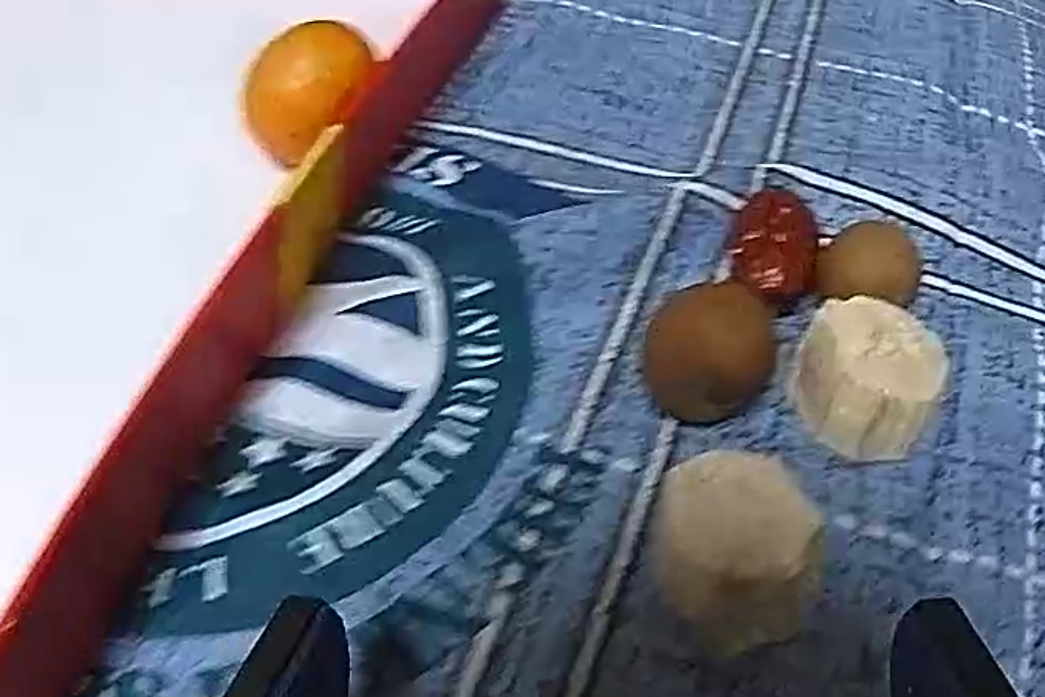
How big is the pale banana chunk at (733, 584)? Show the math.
Actual size ≈ 3.2 cm
Edges: (729, 656), (742, 452)
Size in the image = √((742 - 729)² + (656 - 452)²) = 204 px
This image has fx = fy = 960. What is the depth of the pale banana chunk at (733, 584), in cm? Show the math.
Depth = focal length · actual size / size in the image = 960 · 3.2 / 204 = 15.1 cm
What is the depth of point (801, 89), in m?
0.250
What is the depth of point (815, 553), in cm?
14.2
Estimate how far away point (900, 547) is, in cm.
15.8
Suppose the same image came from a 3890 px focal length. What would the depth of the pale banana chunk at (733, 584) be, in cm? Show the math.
Depth = focal length · actual size / size in the image = 3890 · 3.2 / 204 = 61.0 cm
